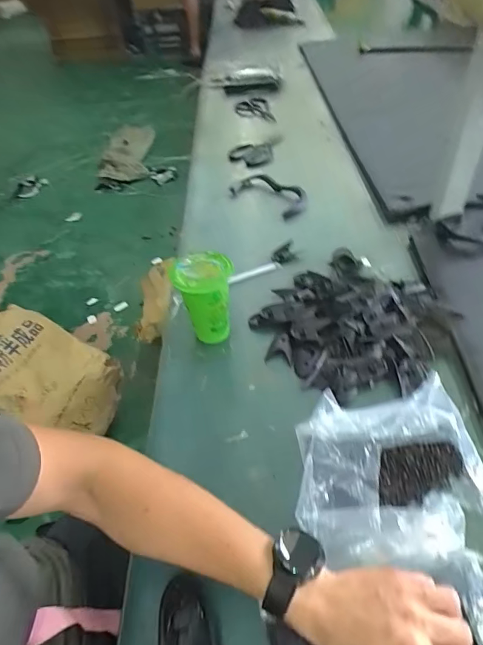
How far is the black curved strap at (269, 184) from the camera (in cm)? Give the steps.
Opposite edges: (234, 181), (304, 211)
Real size: about 16.9 cm
Size in the image = sqrt((304 - 234)^2 + (211 - 181)^2) = 76 px
Focal length: about 430 px
Distance = focal length * real size / size in the image = 430 * 16.9 / 76 = 95.6 cm
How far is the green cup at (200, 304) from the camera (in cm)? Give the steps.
Opposite edges: (206, 252), (206, 344)
Real size: about 13.9 cm
Size in the image = 344 - 252 = 92 px
Distance = focal length * real size / size in the image = 430 * 13.9 / 92 = 65.0 cm
